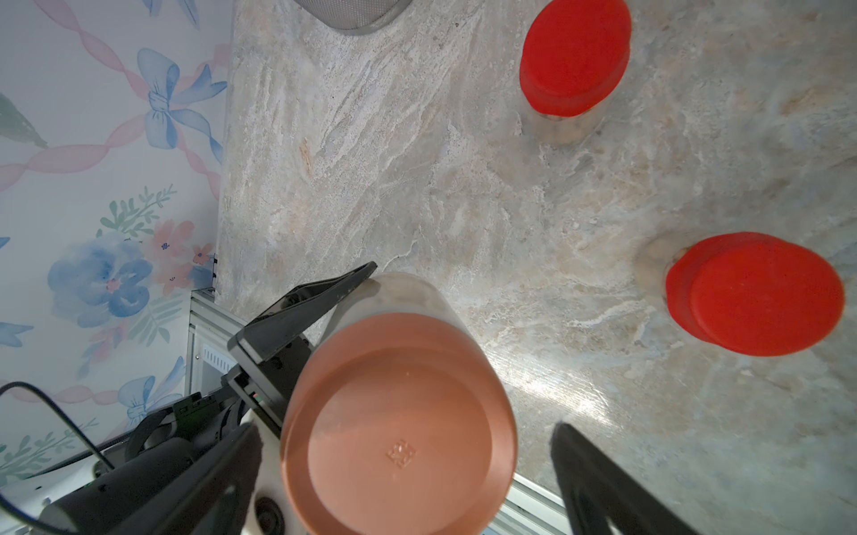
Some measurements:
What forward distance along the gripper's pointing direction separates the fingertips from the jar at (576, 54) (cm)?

18.3 cm

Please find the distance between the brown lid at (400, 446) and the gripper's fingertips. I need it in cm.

0.5 cm

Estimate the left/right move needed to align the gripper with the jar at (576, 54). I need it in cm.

right 11.2 cm

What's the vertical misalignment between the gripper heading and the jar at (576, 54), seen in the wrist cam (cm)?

up 11.8 cm

